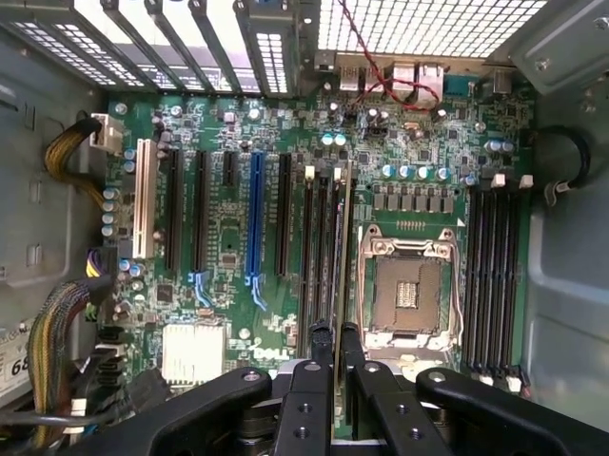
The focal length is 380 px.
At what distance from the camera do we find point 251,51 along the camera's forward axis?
0.205 m

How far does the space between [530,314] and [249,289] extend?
0.691 ft

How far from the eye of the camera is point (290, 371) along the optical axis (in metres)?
0.115

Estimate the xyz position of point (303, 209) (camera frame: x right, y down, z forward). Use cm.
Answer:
(-0.1, -1.7, 28.1)

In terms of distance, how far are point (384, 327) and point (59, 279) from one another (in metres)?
0.229

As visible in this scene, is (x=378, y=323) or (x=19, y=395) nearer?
(x=19, y=395)

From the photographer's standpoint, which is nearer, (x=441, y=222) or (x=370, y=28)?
(x=370, y=28)

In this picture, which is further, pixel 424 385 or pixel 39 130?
pixel 39 130

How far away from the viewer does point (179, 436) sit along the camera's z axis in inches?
3.14

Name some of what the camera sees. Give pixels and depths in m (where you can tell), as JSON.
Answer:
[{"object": "processor socket", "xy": [410, 294], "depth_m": 0.281}, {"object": "ram", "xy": [343, 248]}]

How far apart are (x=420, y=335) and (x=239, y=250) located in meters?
0.151

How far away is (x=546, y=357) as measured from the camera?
0.258 meters

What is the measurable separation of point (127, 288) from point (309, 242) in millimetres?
143

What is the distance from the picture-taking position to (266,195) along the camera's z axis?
282 mm

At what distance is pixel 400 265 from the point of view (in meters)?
0.280

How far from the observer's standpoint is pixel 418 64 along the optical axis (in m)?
0.252

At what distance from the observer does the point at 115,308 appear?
10.62 inches

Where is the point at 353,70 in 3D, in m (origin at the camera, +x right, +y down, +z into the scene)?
(0.035, -0.114, 0.263)
